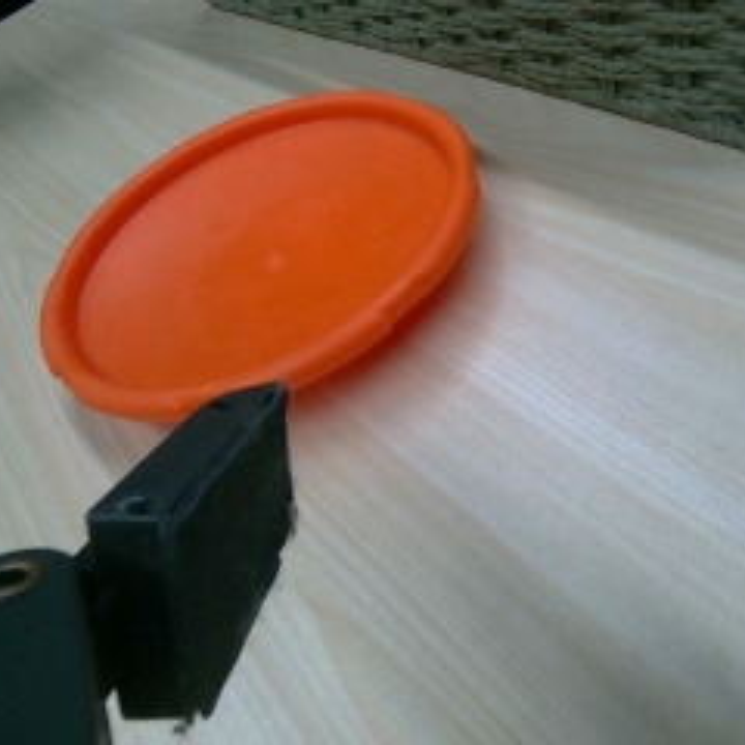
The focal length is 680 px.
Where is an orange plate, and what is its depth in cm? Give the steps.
Location: (265, 249)
Opposite edges: (48, 362), (470, 151)
Size in the image = √((470 - 48)² + (362 - 151)²) = 472 px
Actual size ≈ 14.8 cm
Distance = focal length · actual size / size in the image = 680 · 14.8 / 472 = 21.3 cm
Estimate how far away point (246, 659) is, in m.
0.16
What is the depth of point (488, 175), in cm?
23.9
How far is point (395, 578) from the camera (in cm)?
15.7
